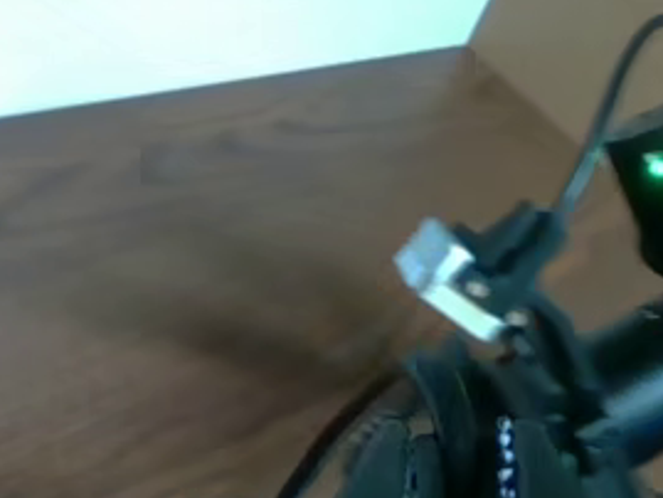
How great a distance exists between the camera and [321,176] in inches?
30.14

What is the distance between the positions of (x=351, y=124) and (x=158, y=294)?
12.73 inches

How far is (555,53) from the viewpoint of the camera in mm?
985

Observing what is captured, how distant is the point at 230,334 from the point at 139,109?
0.815ft

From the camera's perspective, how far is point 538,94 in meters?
1.02

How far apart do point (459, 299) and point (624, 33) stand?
0.76 metres

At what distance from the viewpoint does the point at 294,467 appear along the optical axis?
540 millimetres

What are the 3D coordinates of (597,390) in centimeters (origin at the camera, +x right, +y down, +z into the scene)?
(9.9, 5.3, 28.9)

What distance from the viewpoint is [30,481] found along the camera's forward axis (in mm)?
482

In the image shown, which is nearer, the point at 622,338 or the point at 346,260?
the point at 622,338

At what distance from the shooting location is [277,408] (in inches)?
22.44

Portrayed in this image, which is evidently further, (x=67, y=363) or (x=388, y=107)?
(x=388, y=107)

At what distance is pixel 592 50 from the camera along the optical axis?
0.95 metres

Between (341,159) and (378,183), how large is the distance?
4.4 centimetres

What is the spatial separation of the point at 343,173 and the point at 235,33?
0.551 ft

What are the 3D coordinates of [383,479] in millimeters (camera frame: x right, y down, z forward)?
(5, 22, 79)

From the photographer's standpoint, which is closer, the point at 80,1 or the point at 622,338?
the point at 622,338

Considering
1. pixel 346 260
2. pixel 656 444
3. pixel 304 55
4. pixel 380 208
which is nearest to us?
pixel 656 444

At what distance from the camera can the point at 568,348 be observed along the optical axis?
0.975ft

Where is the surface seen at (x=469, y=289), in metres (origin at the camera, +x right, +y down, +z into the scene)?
(0.048, 0.014, 0.276)

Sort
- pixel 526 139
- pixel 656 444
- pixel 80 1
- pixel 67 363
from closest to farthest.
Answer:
1. pixel 656 444
2. pixel 67 363
3. pixel 80 1
4. pixel 526 139

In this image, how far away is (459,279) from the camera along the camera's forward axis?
27.5 cm

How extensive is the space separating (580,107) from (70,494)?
75.0 centimetres
